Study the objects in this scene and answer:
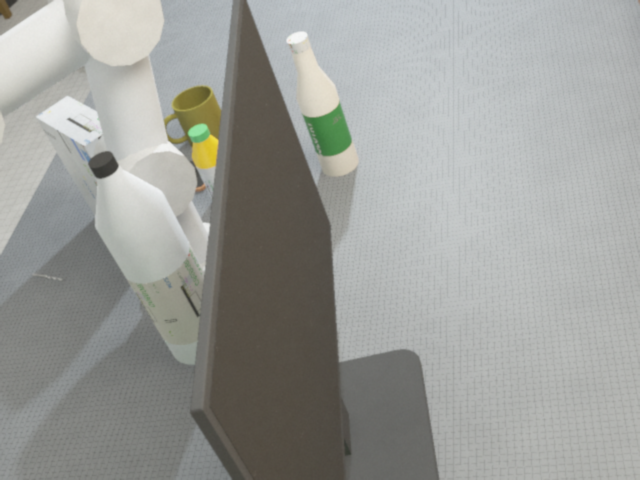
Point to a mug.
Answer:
(196, 114)

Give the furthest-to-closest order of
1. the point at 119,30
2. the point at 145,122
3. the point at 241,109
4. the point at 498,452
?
the point at 145,122 > the point at 119,30 > the point at 498,452 > the point at 241,109

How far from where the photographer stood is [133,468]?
1040 mm

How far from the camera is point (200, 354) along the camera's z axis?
52.6cm

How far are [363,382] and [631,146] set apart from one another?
51.9cm

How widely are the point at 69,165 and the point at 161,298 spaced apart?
414mm

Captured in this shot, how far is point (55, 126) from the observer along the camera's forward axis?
128.9 cm

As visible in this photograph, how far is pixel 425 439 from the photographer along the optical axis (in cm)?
94.0

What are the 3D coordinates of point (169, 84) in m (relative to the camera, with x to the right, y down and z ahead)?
(-0.302, -0.312, 1.740)

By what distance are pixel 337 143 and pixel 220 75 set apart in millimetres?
486

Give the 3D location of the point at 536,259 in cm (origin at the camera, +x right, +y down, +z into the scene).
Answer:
(27.5, 2.5, 110.2)

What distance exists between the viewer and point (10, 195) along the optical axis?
3.107 meters

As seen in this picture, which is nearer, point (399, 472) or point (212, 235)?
point (212, 235)

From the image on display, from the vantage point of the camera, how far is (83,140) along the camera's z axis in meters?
1.233

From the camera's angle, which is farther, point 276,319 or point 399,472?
point 399,472

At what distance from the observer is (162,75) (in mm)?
1778

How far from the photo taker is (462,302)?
3.557 feet

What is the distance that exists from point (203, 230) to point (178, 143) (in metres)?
0.343
